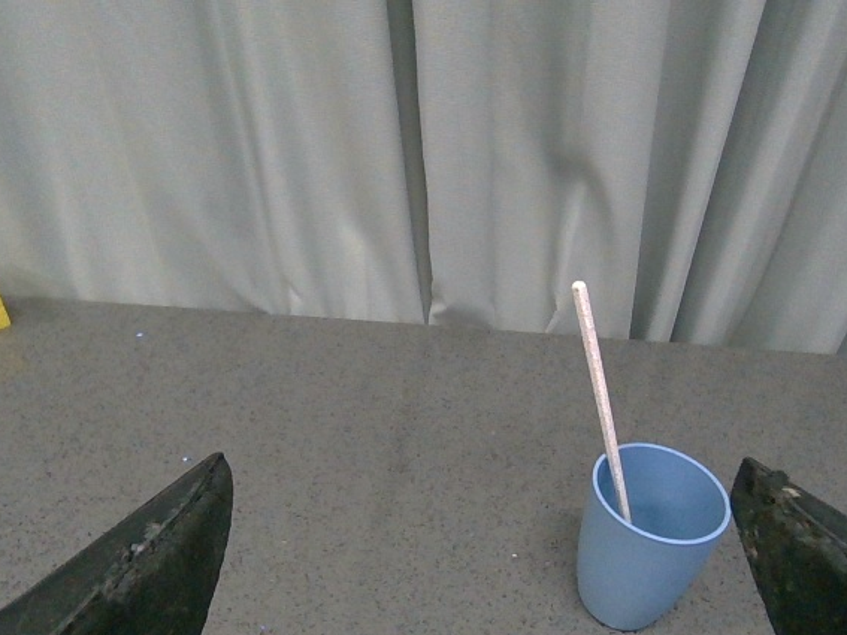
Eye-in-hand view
[request] Say whether I should move up or down, in my camera's view, to point at the cup.
[reply] down
[request] Give the lateral move that would center the gripper on the cup. [centimetres] Roughly is fine.
[reply] 11 to the right
[request] Where does the chopstick sit laterally compared with the fingertips? [centimetres] Roughly is fine.
[reply] 9 to the right
[request] How far ahead, along the approach direction, is the cup from the gripper fingers? [centimetres] Roughly is fine.
[reply] 15
[request] Approach-axis distance from fingertips to the chopstick, please. [centimetres] Roughly is fine.
[reply] 20
